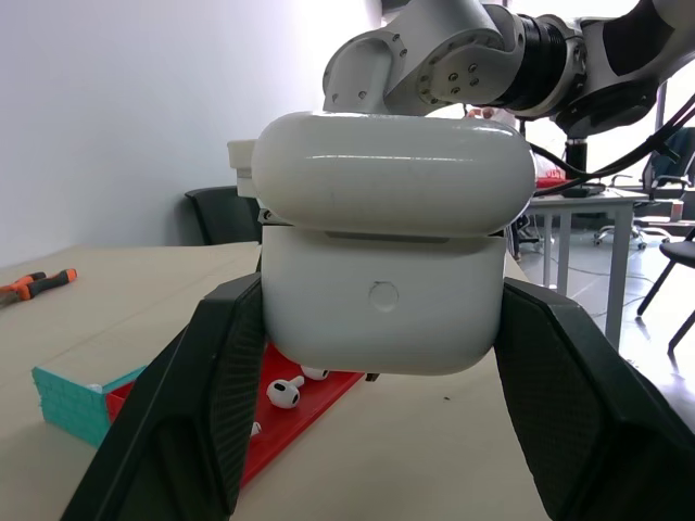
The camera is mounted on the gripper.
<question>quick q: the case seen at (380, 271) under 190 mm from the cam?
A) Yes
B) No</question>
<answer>A</answer>
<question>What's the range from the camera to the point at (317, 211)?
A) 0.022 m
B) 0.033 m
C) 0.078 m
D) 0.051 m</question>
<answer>C</answer>
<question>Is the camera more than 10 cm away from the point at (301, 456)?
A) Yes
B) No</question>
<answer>A</answer>
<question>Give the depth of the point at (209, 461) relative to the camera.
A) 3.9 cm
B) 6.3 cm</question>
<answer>B</answer>
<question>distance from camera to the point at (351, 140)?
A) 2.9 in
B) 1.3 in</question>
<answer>A</answer>
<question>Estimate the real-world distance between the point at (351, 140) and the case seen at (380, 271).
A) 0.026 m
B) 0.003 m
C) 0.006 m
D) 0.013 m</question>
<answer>A</answer>
